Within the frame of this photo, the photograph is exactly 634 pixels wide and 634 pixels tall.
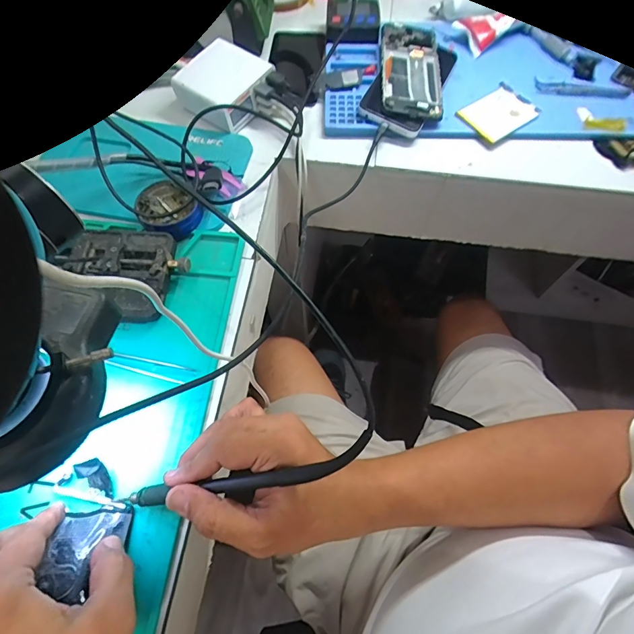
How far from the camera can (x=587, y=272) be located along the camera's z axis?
3.500ft

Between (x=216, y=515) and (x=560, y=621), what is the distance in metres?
0.212

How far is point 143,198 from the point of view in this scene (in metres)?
0.401

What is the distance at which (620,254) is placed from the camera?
1.749 feet

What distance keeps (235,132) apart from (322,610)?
1.715 feet

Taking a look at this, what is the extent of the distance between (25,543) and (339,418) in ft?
1.173

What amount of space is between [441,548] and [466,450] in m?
0.086

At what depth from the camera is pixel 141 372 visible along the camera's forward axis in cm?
33.7

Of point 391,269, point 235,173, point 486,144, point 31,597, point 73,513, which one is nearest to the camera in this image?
point 31,597

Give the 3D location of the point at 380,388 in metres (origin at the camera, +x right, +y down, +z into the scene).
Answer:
(0.190, 0.212, 1.161)

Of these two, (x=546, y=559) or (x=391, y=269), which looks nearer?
(x=546, y=559)

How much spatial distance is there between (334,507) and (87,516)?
17.8 cm

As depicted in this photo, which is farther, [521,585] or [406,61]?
[406,61]

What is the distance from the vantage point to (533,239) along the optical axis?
52.9cm

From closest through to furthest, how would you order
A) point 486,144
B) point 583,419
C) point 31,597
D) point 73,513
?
1. point 31,597
2. point 73,513
3. point 583,419
4. point 486,144

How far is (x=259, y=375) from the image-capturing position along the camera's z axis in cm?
56.4

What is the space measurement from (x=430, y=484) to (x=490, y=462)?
5.6 centimetres

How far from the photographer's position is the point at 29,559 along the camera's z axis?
219mm

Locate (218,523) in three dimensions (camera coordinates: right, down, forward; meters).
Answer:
(-0.062, 0.130, 0.244)

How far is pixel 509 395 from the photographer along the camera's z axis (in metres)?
0.511

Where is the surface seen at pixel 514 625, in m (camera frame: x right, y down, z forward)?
(0.119, 0.186, 0.235)

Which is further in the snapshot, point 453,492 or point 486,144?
point 486,144

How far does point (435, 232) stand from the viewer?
535 mm
